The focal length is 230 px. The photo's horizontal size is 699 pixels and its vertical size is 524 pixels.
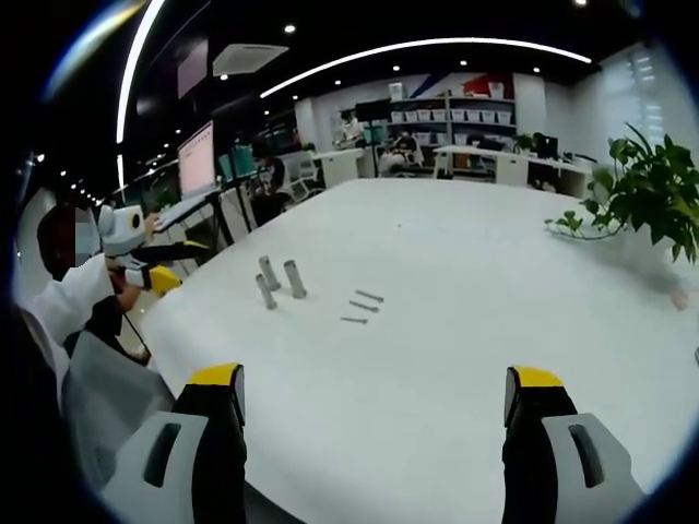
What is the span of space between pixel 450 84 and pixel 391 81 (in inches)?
58.87

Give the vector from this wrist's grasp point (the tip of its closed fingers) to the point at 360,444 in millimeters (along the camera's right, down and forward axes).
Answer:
(-7, 108, 48)

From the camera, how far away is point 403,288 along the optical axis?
37.1 cm

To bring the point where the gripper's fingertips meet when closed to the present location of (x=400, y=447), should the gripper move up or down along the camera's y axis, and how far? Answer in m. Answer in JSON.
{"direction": "down", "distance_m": 0.106}

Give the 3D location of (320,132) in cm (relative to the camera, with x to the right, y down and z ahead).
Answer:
(-114.0, -352.3, 526.3)

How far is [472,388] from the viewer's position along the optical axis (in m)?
0.21

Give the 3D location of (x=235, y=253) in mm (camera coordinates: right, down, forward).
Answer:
(-370, -38, 591)

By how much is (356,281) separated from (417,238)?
0.644 feet

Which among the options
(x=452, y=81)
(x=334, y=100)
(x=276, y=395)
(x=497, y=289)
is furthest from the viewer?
(x=334, y=100)

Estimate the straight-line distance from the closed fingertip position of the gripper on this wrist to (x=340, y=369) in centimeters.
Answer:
14.7

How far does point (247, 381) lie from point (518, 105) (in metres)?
5.99

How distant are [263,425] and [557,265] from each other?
55.8cm

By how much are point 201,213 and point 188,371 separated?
1.95 m

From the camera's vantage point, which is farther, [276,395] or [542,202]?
[542,202]

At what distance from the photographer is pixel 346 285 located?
400 millimetres

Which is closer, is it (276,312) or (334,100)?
(276,312)

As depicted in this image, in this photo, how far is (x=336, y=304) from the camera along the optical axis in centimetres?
35.9

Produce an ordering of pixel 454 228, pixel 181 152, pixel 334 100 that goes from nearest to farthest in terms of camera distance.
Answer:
pixel 454 228
pixel 181 152
pixel 334 100

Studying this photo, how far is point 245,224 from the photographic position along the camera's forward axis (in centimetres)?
200.2

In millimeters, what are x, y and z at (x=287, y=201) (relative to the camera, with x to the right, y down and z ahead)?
(-881, -759, 2501)

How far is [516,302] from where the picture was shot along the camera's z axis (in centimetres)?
29.8

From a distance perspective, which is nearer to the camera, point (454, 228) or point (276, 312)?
point (276, 312)

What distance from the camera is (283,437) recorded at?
0.18 meters

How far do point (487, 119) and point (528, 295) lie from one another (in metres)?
5.47

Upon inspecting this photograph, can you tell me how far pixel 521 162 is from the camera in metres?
2.11

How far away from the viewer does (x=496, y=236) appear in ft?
1.58

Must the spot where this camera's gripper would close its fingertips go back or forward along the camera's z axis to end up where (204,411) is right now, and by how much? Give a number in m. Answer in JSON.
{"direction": "back", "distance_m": 0.067}
